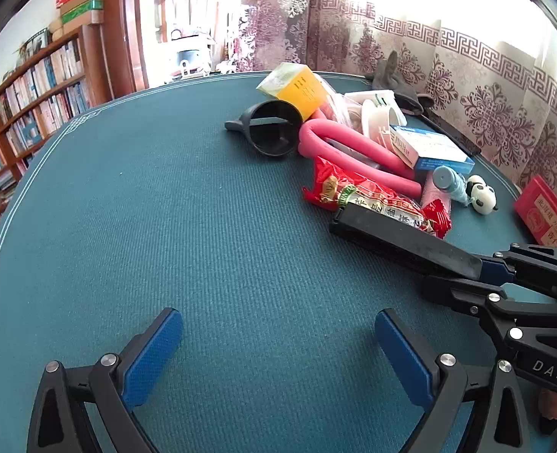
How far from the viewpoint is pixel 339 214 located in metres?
0.14

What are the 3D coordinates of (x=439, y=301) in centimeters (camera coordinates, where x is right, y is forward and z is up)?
(9.7, 11.1, -4.3)

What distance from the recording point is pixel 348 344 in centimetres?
10.6

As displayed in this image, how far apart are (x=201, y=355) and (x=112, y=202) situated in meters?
0.15

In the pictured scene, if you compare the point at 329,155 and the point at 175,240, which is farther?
the point at 329,155

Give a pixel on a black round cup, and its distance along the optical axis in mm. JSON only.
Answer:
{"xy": [272, 126], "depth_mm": 225}

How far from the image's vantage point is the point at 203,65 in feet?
7.94

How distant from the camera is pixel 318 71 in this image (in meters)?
0.45

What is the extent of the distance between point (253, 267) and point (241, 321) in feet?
0.11

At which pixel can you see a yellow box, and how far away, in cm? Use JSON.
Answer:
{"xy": [301, 87], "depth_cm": 19.0}

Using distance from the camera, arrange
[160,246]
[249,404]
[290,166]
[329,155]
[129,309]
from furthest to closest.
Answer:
[290,166]
[329,155]
[160,246]
[129,309]
[249,404]

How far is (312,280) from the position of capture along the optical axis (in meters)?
0.13

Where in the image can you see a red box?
(544, 210)

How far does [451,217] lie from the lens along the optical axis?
17.5 centimetres

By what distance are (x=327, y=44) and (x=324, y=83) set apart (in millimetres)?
360

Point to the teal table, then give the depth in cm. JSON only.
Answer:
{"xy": [198, 221], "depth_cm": 15.6}

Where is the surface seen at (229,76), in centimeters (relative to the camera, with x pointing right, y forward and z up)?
(-9.7, 39.4, 30.4)

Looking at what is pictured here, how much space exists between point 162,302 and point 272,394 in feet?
0.26

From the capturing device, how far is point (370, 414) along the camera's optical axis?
8.1cm

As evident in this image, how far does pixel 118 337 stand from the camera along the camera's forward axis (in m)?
0.10

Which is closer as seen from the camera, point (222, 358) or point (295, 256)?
point (222, 358)
